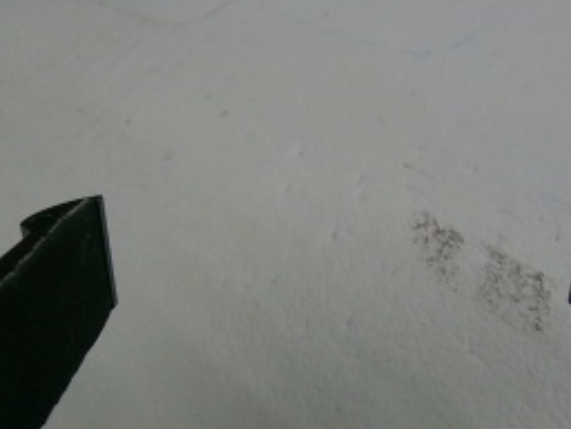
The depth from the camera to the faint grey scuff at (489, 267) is 6 inches.
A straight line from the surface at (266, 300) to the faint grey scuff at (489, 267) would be 3 inches long.
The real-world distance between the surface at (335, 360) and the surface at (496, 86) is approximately 6 inches.
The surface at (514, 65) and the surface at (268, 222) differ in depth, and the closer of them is the surface at (268, 222).
